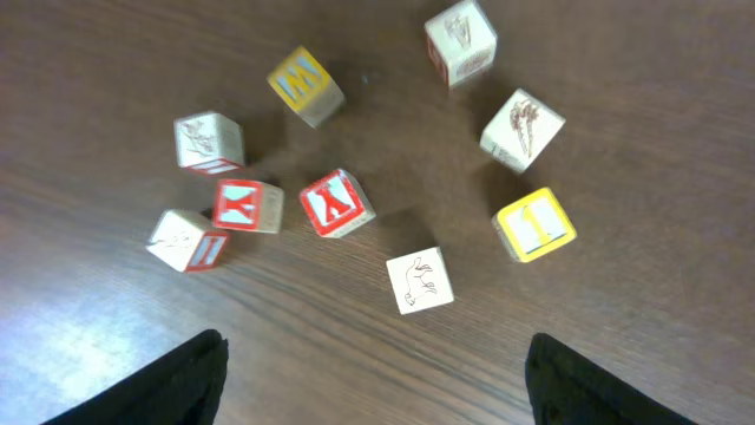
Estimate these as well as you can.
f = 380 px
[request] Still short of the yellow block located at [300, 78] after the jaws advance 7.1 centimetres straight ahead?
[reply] yes
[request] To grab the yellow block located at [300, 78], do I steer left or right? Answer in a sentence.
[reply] Measured against the claw, the yellow block located at [300, 78] lies left.
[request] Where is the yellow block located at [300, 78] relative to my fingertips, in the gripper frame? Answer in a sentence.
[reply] The fingertips will meet the yellow block located at [300, 78] after a gripper-frame move of 4.6 centimetres left, 4.8 centimetres up and 17.5 centimetres forward.
